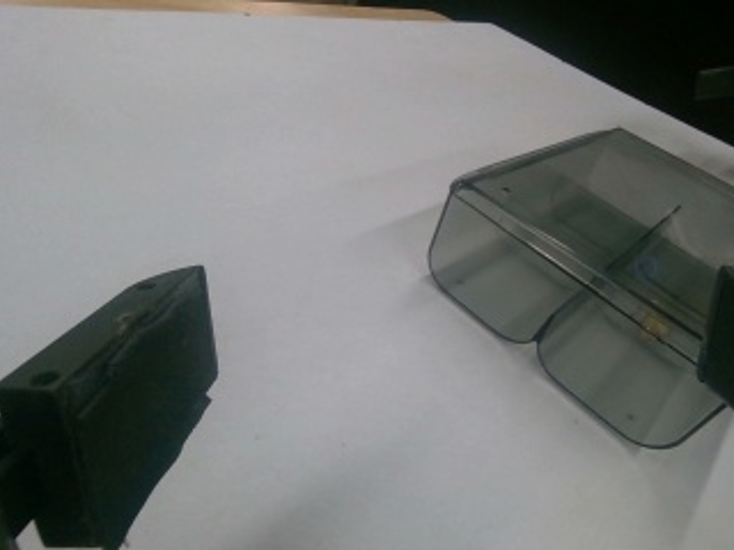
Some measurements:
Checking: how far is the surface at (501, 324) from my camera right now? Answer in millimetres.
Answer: 204 mm.
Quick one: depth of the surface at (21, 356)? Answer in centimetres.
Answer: 15.1 cm.
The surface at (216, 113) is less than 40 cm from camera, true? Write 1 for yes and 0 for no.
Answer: 1
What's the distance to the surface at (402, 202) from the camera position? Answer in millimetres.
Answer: 272 mm.
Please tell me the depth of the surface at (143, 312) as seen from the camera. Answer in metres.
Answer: 0.072 m.
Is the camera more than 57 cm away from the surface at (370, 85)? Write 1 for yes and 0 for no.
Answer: 0
